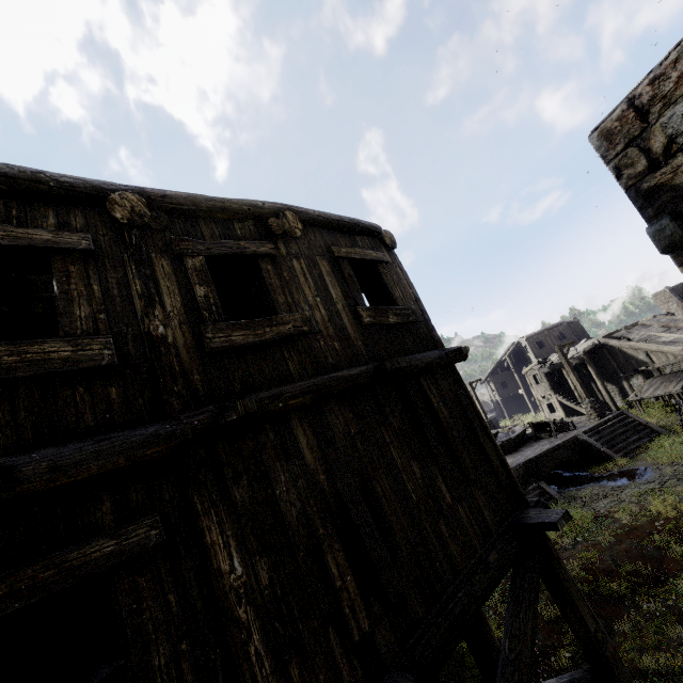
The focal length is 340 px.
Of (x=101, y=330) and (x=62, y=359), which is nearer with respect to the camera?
(x=62, y=359)

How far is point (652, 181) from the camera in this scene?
2912 mm

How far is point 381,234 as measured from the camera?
21.5ft

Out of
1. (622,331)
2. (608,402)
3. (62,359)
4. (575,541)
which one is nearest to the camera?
(62,359)

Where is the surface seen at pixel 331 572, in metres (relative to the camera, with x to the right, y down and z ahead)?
(-0.09, 2.12, 3.14)

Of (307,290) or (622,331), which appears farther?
(622,331)

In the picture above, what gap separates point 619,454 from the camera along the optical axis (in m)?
17.2

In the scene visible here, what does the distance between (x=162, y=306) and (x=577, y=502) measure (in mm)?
17564

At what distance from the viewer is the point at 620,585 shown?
9.39 meters

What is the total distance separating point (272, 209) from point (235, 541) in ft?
14.0

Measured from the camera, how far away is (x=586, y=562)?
404 inches

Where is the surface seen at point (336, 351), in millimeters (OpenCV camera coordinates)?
(-65, 137, 4621)

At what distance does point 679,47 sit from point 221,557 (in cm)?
526

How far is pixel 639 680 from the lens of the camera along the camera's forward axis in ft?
21.7

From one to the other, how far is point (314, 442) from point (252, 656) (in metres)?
1.77

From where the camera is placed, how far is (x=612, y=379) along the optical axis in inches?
1086

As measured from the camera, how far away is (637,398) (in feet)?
76.2

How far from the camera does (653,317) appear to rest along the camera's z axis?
29797 millimetres

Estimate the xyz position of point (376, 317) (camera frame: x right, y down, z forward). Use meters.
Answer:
(0.54, -0.37, 5.32)

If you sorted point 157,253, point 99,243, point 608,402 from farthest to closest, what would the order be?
1. point 608,402
2. point 157,253
3. point 99,243

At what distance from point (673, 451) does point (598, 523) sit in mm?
6235

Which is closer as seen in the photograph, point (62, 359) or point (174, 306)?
point (62, 359)

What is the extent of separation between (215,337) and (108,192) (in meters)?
2.00
